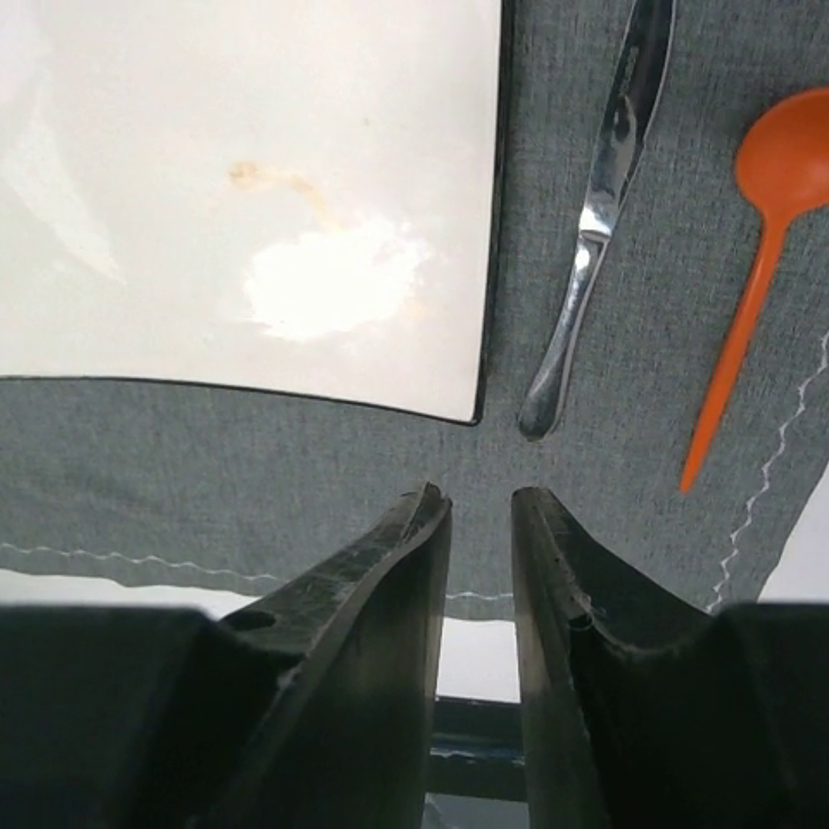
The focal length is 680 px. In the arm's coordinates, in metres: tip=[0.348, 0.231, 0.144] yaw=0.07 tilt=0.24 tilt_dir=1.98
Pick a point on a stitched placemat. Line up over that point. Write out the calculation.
Stitched placemat: pixel (126, 482)
Where the gripper would land: (511, 252)
Gap right in the image: about -0.194 m
Gap up in the image: about -0.132 m
Image right, in the arm's axes = (cos(yaw), sin(yaw)) = (cos(0.07), sin(0.07)) = (0.998, 0.070)
Image up, in the arm's axes = (-sin(yaw), cos(yaw)) = (-0.070, 0.998)
Move = gap right * image right + gap up * image up = -0.194 * (0.998, 0.070) + (-0.132) * (-0.070, 0.998) = (-0.184, -0.145) m
Goal = tip + move = (0.348, 0.231) + (-0.184, -0.145) = (0.164, 0.086) m
Distance to move = sqrt((-0.184)^2 + (-0.145)^2) = 0.234 m
Lined up before the move (within 0.02 m)? 0.234 >= 0.02, so no
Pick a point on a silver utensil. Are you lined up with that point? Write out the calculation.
Silver utensil: pixel (641, 68)
Where the gripper would land: (511, 252)
Gap right in the image: about 0.040 m
Gap up in the image: about 0.063 m
Image right, in the arm's axes = (cos(yaw), sin(yaw)) = (cos(0.07), sin(0.07)) = (0.998, 0.070)
Image up, in the arm's axes = (-sin(yaw), cos(yaw)) = (-0.070, 0.998)
Move = gap right * image right + gap up * image up = 0.040 * (0.998, 0.070) + 0.063 * (-0.070, 0.998) = (0.036, 0.066) m
Goal = tip + move = (0.348, 0.231) + (0.036, 0.066) = (0.384, 0.297) m
Distance to move = sqrt(0.036^2 + 0.066^2) = 0.075 m
Lined up (within 0.02 m)? 0.075 >= 0.02, so no
